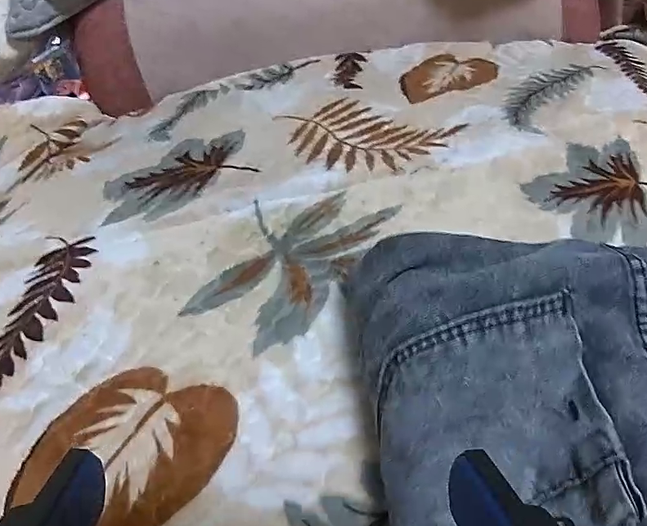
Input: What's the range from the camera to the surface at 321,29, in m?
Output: 0.63 metres
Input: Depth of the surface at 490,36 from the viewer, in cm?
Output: 64 centimetres
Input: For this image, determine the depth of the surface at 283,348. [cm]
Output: 29 centimetres
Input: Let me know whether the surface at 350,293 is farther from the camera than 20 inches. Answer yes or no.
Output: no
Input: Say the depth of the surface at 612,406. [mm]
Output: 184 millimetres
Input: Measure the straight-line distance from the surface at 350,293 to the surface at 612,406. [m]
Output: 0.16 metres
